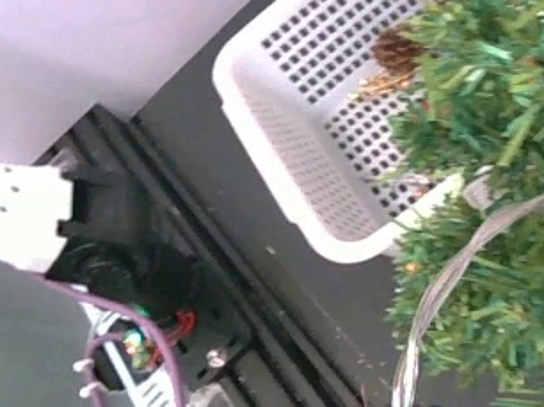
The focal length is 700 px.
**camera to the spot at (448, 141) distance pls**
19.6 cm.

**Is the spot at (335, 294) at a shallower depth than the spot at (521, 308)?**
Nope.

**Is the spot at (363, 20) or the spot at (43, 237) the nearer one?**
The spot at (43, 237).

